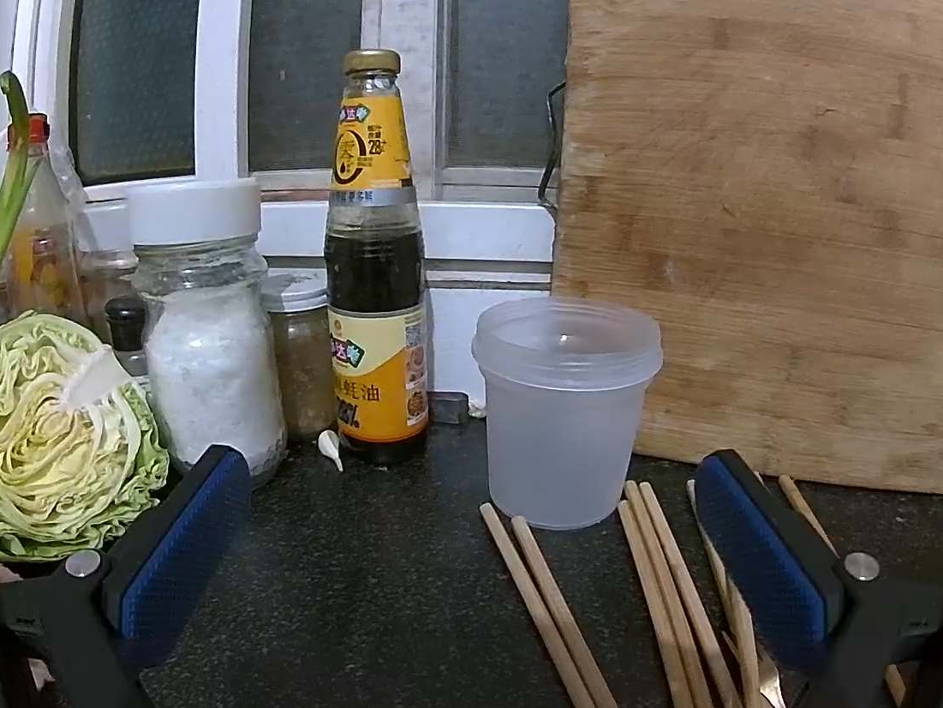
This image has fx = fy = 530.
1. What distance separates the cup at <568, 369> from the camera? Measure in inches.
8.8 in
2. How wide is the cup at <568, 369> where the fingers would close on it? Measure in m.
0.074 m
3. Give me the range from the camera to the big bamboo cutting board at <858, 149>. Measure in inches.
9.3 in
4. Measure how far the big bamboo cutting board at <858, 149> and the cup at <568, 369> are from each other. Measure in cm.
21.8 cm
